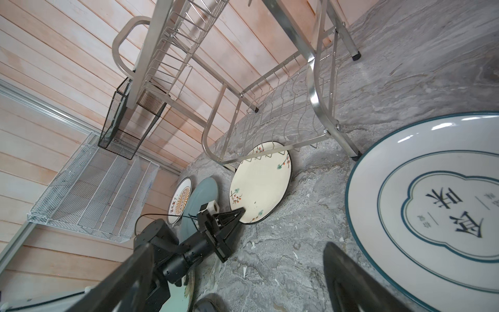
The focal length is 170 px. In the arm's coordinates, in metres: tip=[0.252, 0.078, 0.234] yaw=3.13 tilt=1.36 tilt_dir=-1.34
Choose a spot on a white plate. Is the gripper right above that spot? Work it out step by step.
White plate: pixel (260, 181)
Where the gripper would land: (382, 296)
Offset right in the picture ≈ -0.149 m
Offset up in the picture ≈ 0.231 m
Picture right, in the arm's axes = (cos(yaw), sin(yaw)) = (cos(3.13), sin(3.13)) = (-1.000, 0.012)
Picture up, in the arm's axes = (-sin(yaw), cos(yaw)) = (-0.012, -1.000)
Move = offset right * picture right + offset up * picture up = -0.149 * (-1.000, 0.012) + 0.231 * (-0.012, -1.000) = (0.146, -0.233) m
Goal = tip + move = (0.252, 0.078) + (0.146, -0.233) = (0.398, -0.155) m
Length of the move = sqrt(0.146^2 + (-0.233)^2) = 0.275 m
Lined up (within 0.02 m)? 0.275 >= 0.02, so no
